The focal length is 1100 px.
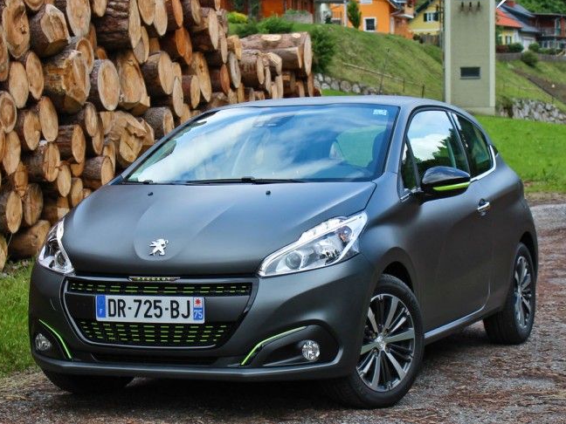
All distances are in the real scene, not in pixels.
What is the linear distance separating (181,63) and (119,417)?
811cm

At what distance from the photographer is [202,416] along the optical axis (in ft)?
16.2

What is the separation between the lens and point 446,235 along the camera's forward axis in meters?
5.85

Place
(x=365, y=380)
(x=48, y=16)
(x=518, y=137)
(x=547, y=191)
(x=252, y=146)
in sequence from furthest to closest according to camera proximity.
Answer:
(x=518, y=137) → (x=547, y=191) → (x=48, y=16) → (x=252, y=146) → (x=365, y=380)

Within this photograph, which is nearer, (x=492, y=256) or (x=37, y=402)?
(x=37, y=402)

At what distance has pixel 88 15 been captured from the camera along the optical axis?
10046 mm

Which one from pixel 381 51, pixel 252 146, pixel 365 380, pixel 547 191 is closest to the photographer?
pixel 365 380

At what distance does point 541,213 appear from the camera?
16434 mm

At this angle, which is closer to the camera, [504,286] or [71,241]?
[71,241]

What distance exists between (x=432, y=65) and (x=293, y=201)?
242 ft

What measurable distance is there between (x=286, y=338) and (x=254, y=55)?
35.6ft

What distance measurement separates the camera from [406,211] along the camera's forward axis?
215 inches

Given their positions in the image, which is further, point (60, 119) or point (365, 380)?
point (60, 119)

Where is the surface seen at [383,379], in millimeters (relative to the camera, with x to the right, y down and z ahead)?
(468, 780, 5143)

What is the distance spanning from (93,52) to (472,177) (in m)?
4.65

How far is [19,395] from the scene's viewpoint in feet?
17.8

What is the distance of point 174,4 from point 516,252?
19.9 ft

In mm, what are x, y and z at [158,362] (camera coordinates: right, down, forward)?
(-546, 662, 4823)

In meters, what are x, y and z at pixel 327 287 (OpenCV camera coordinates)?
(0.19, 0.32, 4.75)

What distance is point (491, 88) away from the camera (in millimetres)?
64020

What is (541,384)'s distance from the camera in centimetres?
574

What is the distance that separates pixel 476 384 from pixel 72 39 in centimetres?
544

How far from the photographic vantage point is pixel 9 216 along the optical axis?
29.0ft
